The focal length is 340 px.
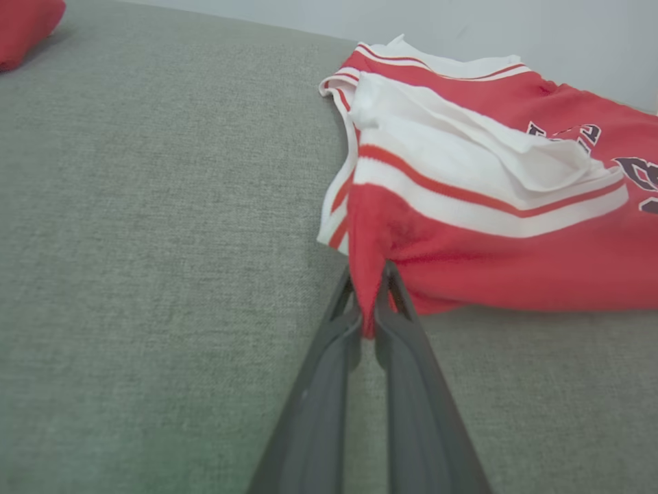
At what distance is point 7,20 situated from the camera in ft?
0.655

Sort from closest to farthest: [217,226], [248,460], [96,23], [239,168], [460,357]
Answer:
[248,460] < [460,357] < [217,226] < [239,168] < [96,23]

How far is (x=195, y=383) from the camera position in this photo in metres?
0.109

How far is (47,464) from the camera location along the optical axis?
0.093 metres

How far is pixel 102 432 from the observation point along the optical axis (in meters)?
0.099

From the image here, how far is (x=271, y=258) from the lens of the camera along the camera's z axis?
138mm

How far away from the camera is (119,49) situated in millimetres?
233

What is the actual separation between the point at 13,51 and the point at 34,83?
0.027m

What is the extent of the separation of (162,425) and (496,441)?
0.111 meters

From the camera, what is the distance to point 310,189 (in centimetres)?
16.4

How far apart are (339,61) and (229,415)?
0.264 metres

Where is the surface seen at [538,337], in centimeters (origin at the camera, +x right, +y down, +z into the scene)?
(9.1, 3.9, 13.3)

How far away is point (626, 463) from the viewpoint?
10.8 centimetres

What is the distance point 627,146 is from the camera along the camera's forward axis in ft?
0.763

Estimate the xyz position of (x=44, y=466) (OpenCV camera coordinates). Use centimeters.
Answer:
(-7.9, 6.1, 9.3)

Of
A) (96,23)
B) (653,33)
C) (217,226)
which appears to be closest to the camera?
(217,226)

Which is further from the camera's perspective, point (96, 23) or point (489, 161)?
point (96, 23)

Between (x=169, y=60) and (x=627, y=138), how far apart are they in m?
0.344

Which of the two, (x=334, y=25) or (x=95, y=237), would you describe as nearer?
(x=95, y=237)

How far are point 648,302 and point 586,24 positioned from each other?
0.547m

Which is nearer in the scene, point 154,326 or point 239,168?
point 154,326

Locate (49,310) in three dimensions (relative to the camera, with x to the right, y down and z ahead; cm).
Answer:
(-9.4, 2.2, 11.7)

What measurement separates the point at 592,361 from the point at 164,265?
183 millimetres
